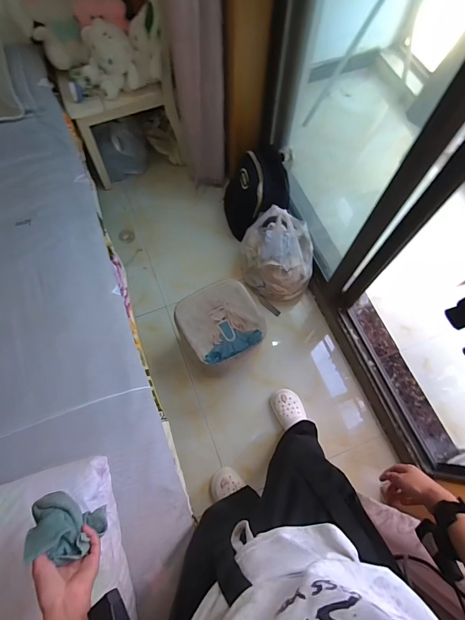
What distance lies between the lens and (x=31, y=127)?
1096 millimetres

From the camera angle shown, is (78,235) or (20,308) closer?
(20,308)

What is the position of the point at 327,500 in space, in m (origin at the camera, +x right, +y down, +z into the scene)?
(0.138, 0.278, 0.491)

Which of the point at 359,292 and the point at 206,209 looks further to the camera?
the point at 206,209

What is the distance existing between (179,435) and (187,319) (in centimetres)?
42.9

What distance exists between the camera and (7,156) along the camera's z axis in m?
1.06

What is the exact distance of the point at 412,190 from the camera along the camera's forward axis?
0.76m

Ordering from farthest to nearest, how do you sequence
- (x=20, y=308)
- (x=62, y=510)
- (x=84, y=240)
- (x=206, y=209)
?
(x=206, y=209) → (x=84, y=240) → (x=20, y=308) → (x=62, y=510)

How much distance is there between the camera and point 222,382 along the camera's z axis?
1303mm

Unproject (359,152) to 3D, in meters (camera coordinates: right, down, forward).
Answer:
(0.698, -0.866, 1.846)

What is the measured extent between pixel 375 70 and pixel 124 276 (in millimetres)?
1648

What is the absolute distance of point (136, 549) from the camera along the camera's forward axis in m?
0.70

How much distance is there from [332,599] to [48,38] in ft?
5.21

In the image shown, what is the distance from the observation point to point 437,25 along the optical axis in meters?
1.44

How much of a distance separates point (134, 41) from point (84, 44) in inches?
7.30

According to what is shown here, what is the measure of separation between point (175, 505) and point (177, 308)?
1.871ft

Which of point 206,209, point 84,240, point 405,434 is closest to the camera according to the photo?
point 84,240

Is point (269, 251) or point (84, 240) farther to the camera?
point (269, 251)

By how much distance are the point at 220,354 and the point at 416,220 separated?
2.159ft

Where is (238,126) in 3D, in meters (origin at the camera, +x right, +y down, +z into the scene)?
(0.025, -0.699, 1.283)

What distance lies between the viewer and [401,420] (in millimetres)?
1181

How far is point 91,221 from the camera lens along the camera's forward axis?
1057 millimetres

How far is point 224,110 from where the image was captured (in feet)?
4.02
